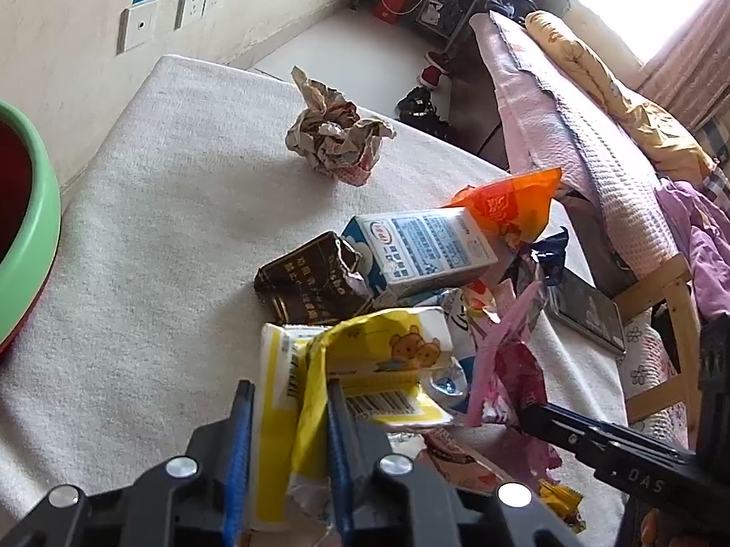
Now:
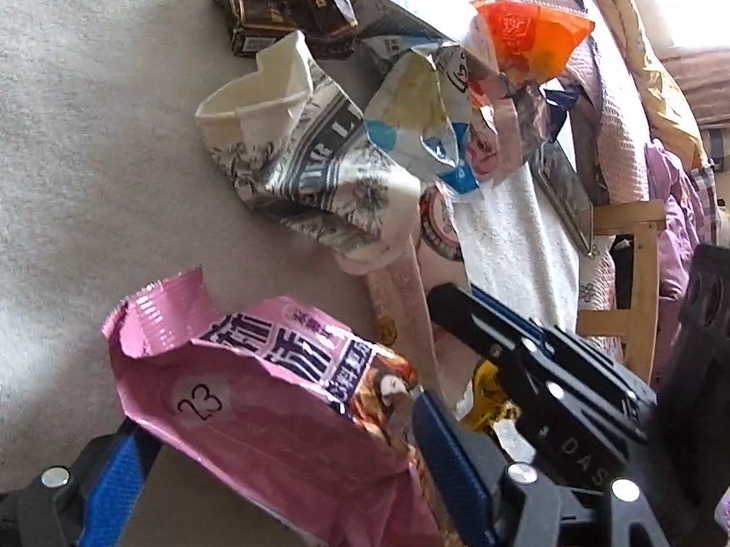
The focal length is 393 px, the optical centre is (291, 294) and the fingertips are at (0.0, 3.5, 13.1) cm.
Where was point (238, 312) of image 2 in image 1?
out of view
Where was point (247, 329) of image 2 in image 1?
out of view
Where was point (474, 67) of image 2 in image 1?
[473, 274]
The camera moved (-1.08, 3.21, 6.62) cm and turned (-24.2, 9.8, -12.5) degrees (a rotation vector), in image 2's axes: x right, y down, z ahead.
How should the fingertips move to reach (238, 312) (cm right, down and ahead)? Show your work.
Match in image 1: out of view, so can't triangulate
Depth ≈ 12.5 cm
Right of the camera = (x − centre x) × depth ÷ focal length = (238 − 291) × 12.5 ÷ 393 = -1.7 cm
Down from the camera = (y − centre y) × depth ÷ focal length = (312 − 294) × 12.5 ÷ 393 = 0.6 cm
Offset = (right, down, depth) − fingertips = (-1.7, 0.6, 12.5) − (0.0, 3.5, 13.1) = (-1.7, -2.9, -0.6) cm
Between the fingers? no
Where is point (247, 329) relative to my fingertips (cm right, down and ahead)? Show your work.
Match in image 1: out of view, so can't triangulate
Depth ≈ 11.9 cm
Right of the camera = (x − centre x) × depth ÷ focal length = (247 − 291) × 11.9 ÷ 393 = -1.3 cm
Down from the camera = (y − centre y) × depth ÷ focal length = (329 − 294) × 11.9 ÷ 393 = 1.1 cm
Offset = (right, down, depth) − fingertips = (-1.3, 1.1, 11.9) − (0.0, 3.5, 13.1) = (-1.3, -2.4, -1.2) cm
Between the fingers? no
